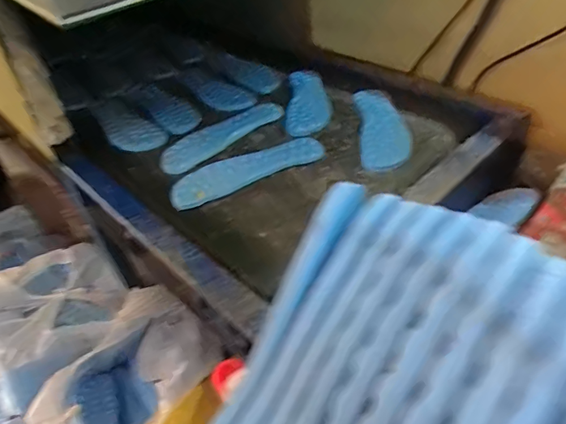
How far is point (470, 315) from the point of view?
16.7cm

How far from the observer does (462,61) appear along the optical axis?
2.616 feet

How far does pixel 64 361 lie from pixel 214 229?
465 millimetres

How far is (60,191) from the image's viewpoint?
5.187 ft

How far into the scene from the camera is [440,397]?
161 millimetres

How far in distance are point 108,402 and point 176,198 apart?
1.846 feet

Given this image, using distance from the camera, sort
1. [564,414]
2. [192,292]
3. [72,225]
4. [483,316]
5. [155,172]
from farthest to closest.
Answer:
[72,225], [155,172], [192,292], [483,316], [564,414]

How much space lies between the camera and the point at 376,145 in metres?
0.71

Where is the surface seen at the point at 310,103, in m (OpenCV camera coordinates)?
(0.051, -0.202, 0.830)

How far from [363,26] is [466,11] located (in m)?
0.23

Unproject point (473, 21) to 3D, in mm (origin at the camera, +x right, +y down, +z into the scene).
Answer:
(321, -321, 750)

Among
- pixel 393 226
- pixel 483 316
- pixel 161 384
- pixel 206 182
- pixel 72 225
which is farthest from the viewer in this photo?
pixel 72 225

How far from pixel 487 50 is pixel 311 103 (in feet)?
1.03

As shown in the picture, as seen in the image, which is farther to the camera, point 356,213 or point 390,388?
point 356,213

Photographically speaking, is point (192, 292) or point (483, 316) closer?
point (483, 316)

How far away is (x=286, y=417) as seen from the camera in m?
0.20

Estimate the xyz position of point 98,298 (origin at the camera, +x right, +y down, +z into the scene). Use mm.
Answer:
(-393, 186, 950)

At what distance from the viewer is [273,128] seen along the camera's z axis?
2.585 feet

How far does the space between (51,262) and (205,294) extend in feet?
2.00

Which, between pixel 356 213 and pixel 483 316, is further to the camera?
pixel 356 213

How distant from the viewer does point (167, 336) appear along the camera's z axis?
3.180ft

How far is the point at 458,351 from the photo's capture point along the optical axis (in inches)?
6.44

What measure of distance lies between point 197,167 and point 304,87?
0.29m
